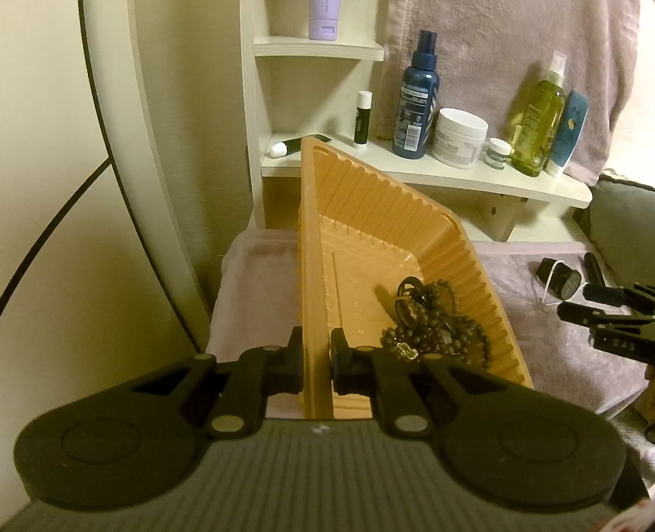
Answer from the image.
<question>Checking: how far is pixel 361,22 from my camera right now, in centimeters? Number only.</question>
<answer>28</answer>
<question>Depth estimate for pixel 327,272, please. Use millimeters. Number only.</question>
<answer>264</answer>
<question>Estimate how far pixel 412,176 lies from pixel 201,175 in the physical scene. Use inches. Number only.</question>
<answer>12</answer>
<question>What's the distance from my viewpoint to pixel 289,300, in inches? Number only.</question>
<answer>13</answer>
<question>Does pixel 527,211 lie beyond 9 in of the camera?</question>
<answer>yes</answer>
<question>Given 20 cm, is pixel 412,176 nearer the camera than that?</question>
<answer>no</answer>
